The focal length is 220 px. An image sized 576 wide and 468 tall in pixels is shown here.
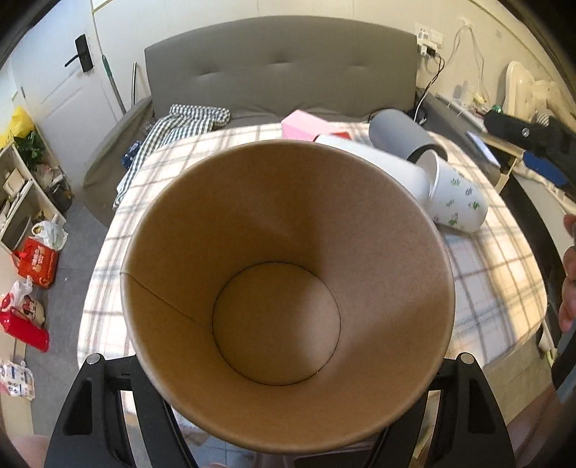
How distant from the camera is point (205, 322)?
112mm

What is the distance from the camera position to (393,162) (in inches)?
5.98

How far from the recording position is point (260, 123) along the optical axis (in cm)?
74.6

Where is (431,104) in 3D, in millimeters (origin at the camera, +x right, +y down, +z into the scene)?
(616, -575, 599)

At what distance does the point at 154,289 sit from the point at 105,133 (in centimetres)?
146.6

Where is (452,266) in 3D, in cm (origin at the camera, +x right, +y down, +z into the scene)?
(17.0, 2.0, 16.8)

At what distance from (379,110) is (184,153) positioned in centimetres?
84.2

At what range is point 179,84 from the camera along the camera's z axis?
2.190ft

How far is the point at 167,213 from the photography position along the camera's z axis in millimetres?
77

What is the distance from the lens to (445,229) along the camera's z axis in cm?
19.3

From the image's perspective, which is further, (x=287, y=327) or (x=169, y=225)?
(x=287, y=327)

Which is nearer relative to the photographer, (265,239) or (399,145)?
(265,239)

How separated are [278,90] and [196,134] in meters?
0.374

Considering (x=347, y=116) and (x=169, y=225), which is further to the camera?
(x=347, y=116)

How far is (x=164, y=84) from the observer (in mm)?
657

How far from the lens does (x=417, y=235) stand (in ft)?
0.254

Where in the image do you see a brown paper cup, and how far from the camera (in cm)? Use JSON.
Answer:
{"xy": [284, 299], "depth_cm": 12.9}

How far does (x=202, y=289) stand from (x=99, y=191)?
2.394 feet
